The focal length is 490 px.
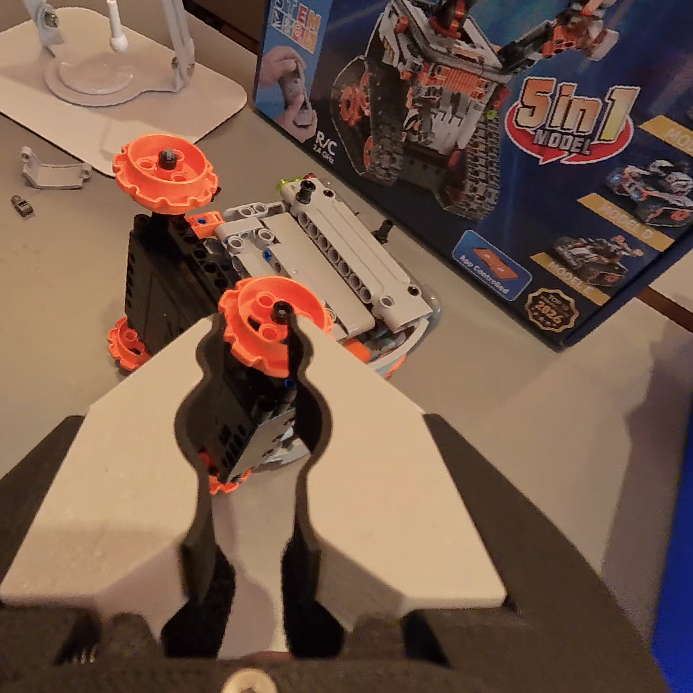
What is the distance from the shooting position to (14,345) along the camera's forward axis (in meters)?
0.252

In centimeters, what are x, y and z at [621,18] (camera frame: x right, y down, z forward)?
(11.8, -14.6, 25.2)

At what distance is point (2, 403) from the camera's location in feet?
0.760

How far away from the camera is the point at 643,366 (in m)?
0.368

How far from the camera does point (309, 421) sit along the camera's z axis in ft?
0.346

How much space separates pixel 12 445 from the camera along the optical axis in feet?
0.729

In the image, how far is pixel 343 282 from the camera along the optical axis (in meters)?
0.216

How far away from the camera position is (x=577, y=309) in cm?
33.0

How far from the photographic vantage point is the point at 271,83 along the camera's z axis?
398 mm

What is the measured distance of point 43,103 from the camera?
1.198 feet

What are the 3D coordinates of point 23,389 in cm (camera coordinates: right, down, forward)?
(-18.0, 2.4, 23.9)
